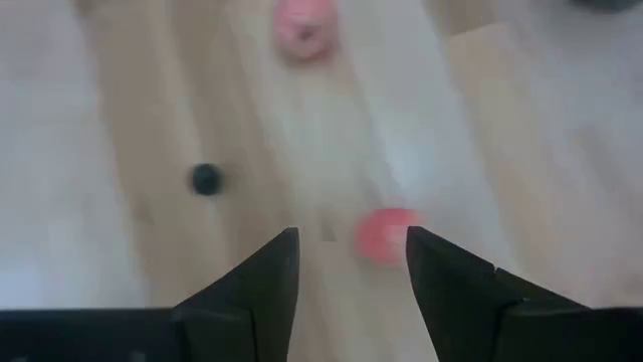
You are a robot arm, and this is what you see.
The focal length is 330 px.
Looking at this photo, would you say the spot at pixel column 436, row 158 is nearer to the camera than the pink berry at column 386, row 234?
No.
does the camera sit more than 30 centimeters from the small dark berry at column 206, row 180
No.
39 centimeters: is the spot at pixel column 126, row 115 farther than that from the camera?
No.
